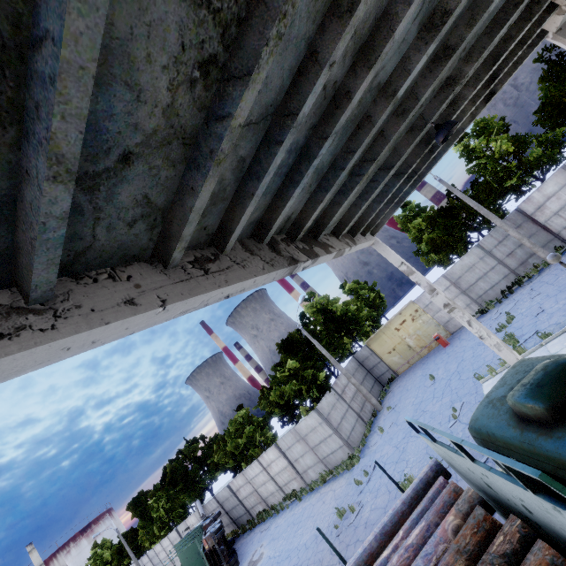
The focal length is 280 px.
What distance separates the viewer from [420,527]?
3.82 meters

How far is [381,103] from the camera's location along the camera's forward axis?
15.1ft

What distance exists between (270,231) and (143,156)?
107 inches

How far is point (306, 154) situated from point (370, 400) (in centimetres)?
2131

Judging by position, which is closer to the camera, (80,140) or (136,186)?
(80,140)

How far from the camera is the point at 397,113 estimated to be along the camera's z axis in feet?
17.6

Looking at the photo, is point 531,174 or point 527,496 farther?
point 531,174

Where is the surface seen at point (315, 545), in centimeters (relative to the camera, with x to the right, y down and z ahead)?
(156, 1270, 1370)

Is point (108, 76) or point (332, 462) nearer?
point (108, 76)

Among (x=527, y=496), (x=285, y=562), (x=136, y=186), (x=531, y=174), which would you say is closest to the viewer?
(x=136, y=186)

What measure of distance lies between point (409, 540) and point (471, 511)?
0.95 metres

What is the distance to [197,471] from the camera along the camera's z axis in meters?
33.3

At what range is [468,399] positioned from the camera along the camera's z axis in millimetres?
13047

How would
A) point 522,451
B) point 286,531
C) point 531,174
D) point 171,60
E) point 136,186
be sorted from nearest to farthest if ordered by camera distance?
1. point 171,60
2. point 136,186
3. point 522,451
4. point 286,531
5. point 531,174

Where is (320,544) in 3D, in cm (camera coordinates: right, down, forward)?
(178, 1236, 1338)

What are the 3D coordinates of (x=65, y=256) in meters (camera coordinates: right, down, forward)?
(-1.85, -0.22, 2.41)

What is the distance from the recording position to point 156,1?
5.44 ft

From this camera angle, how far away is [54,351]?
6.89 feet

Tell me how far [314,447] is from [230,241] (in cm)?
2041

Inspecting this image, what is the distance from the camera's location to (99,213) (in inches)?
93.2

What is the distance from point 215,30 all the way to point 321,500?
21.4 metres

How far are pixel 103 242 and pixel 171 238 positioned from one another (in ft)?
2.07

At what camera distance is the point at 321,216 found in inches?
258
